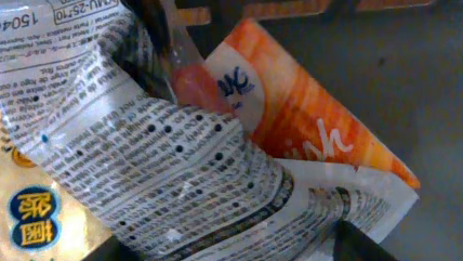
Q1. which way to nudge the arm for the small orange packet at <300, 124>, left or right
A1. Right.

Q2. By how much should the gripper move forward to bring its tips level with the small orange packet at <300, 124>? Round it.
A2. About 2 centimeters.

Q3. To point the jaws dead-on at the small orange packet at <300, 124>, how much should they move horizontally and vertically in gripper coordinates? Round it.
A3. 2 centimeters right, 3 centimeters up.

